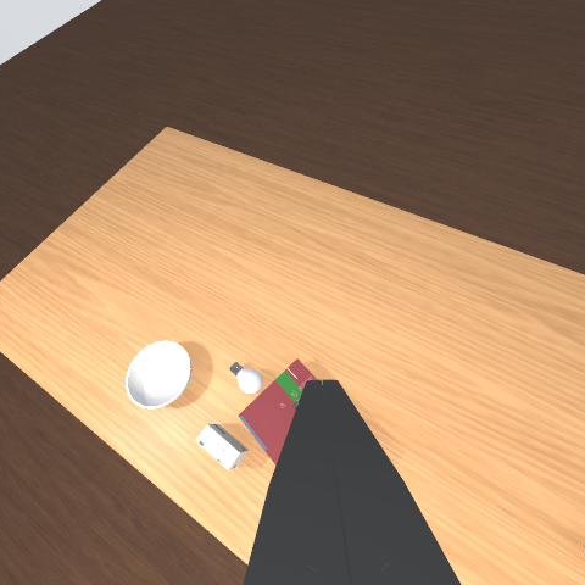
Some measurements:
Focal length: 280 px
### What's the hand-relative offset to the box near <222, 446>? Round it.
left by 0.12 m, down by 0.21 m, forward by 0.18 m

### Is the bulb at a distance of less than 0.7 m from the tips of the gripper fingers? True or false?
true

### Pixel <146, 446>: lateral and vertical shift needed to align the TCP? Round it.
left by 0.24 m, down by 0.25 m

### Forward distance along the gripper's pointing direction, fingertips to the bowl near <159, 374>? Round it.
0.29 m

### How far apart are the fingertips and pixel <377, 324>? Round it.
0.35 m

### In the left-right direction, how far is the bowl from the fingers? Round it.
left by 0.25 m

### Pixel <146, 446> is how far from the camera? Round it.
0.43 m

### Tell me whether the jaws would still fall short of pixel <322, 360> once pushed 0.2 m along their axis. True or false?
true

